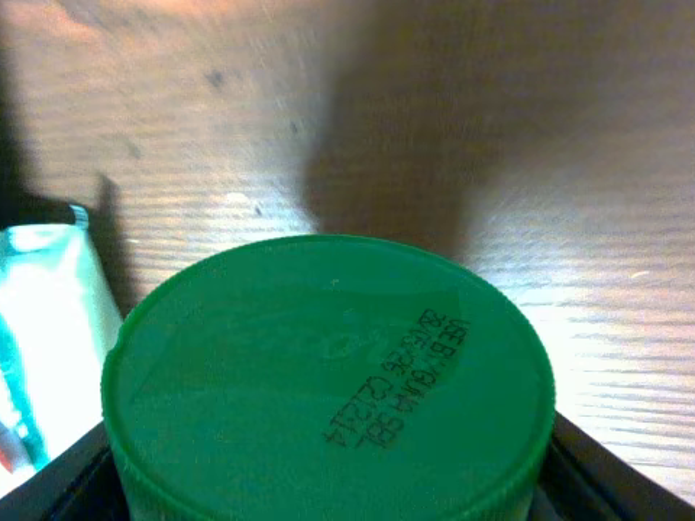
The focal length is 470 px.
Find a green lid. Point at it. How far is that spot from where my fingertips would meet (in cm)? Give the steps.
Where the fingertips would meet: pixel (314, 431), depth ≈ 9.5 cm
Green lid: pixel (327, 388), depth ≈ 6.7 cm
Ahead = object depth - fingertip depth = 6.7 - 9.5 = -2.8 cm
Right of the fingertips ≈ 0.2 cm
Down from the fingertips ≈ -1.6 cm
Distance = √(ahead² + right² + down²) = √((-2.8)² + 0.2² + (-1.6)²) = 3.2 cm
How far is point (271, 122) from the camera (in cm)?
13.9
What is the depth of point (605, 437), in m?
0.14
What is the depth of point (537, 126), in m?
0.12
